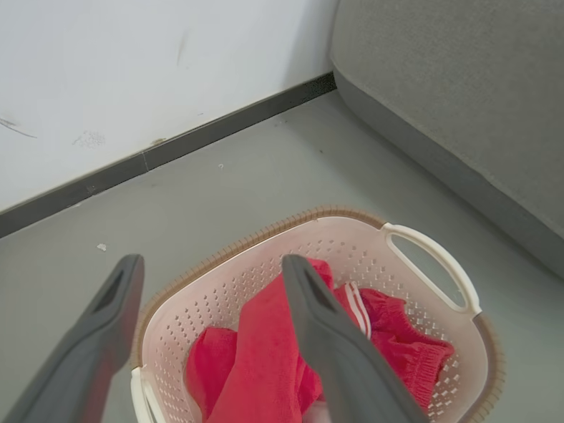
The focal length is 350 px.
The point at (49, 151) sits 0.460 m from the camera.
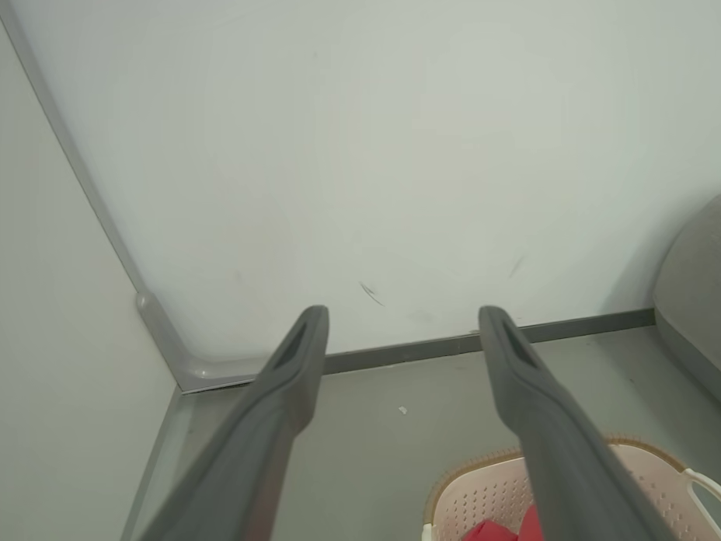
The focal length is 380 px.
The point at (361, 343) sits 0.708 m from the camera.
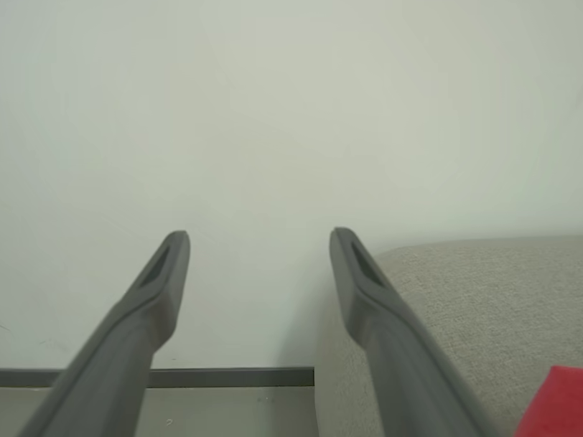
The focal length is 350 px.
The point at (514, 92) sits 0.375 m from the camera.
